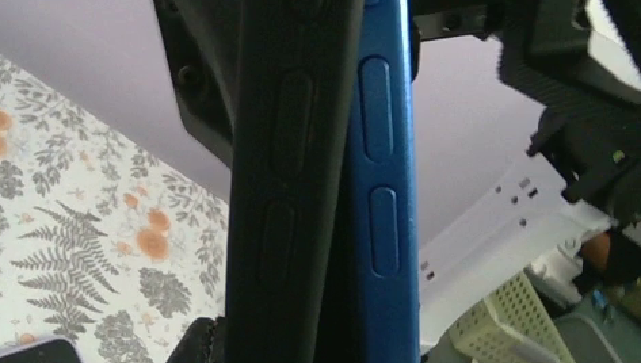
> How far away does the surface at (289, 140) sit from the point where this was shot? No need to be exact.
6 cm
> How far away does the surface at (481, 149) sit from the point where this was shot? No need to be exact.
84 cm
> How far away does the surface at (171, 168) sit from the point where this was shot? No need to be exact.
73 cm
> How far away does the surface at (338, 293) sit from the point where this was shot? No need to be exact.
8 cm
